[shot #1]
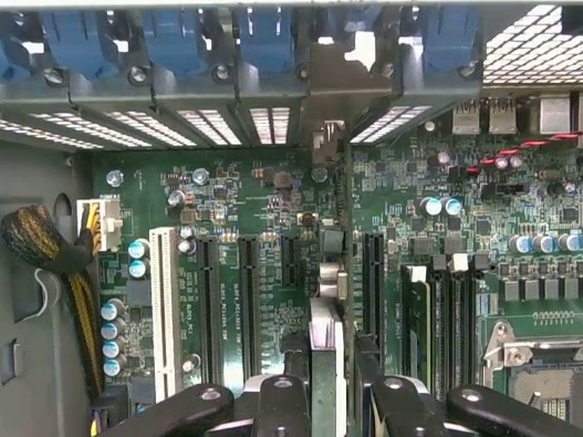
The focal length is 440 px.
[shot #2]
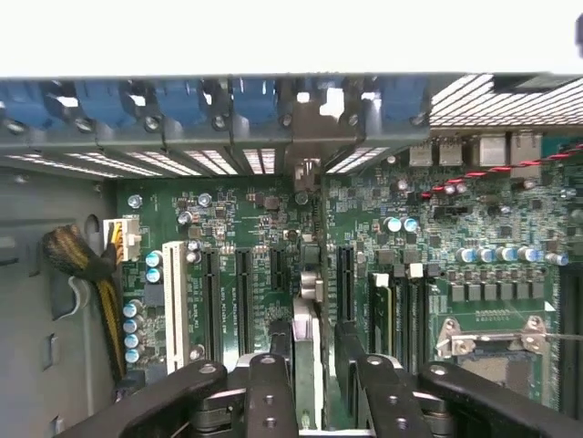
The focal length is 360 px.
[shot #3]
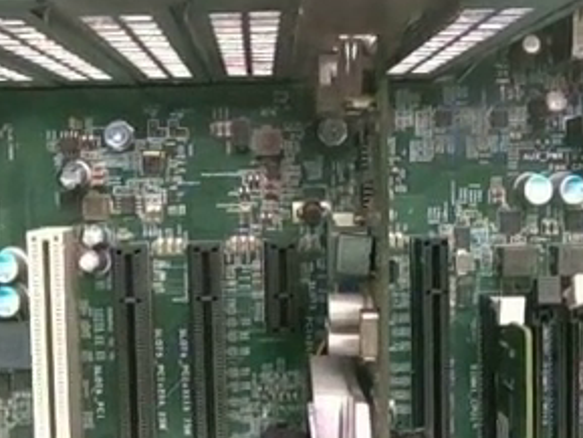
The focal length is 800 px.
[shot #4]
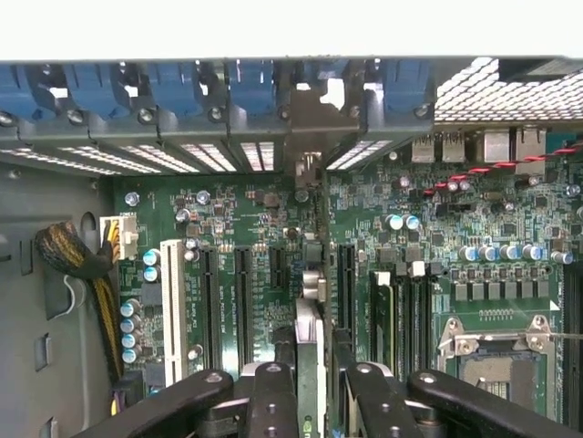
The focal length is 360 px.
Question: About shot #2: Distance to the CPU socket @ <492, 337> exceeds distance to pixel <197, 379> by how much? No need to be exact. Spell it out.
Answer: One hundred thirty-two millimetres

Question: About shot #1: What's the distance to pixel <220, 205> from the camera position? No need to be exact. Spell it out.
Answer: Two hundred sixteen millimetres

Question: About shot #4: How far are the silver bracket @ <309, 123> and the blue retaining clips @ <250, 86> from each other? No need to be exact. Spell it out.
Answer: Twenty-three millimetres

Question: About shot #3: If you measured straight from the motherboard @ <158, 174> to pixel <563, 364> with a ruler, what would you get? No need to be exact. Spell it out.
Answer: One hundred twenty-four millimetres

